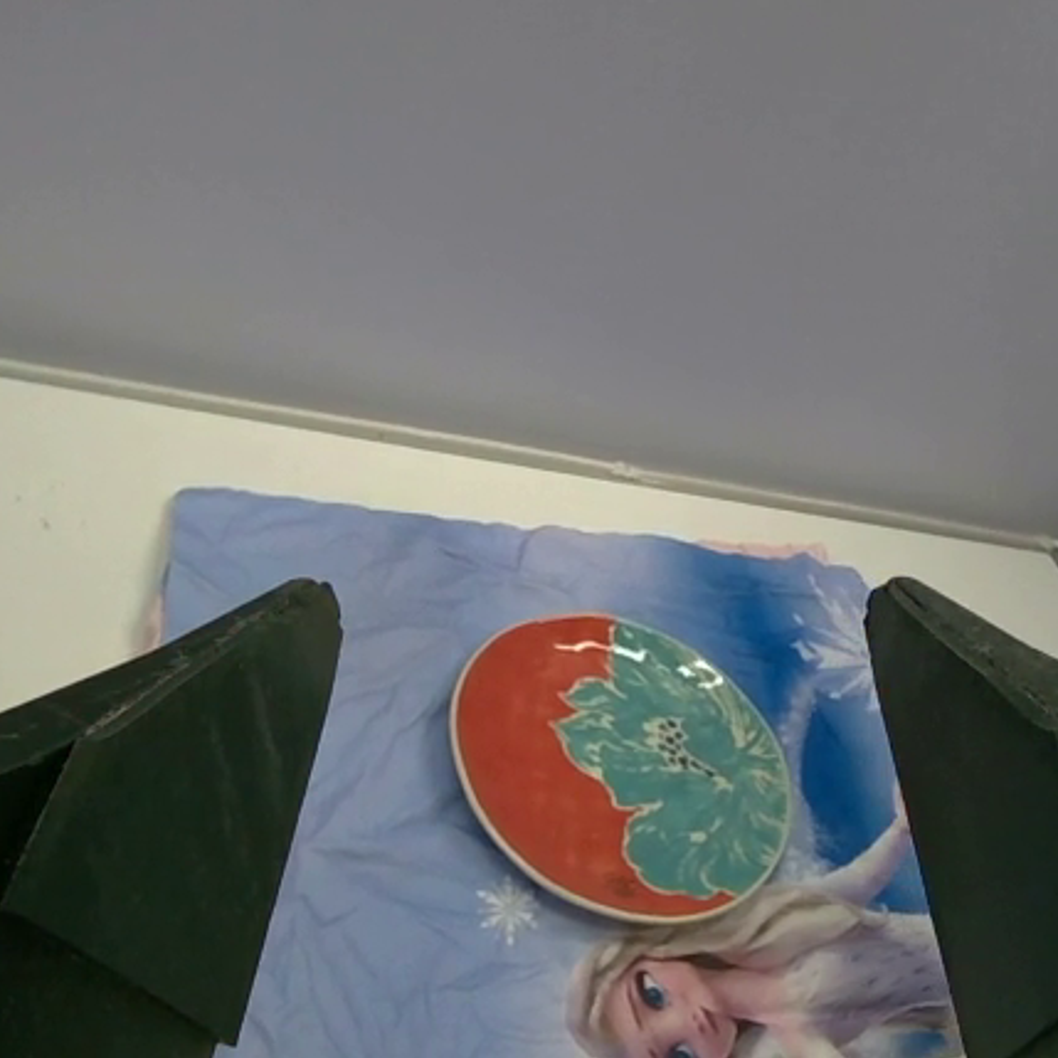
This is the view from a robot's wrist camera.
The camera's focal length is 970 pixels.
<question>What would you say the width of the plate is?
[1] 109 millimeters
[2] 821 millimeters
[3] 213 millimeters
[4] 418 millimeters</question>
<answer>3</answer>
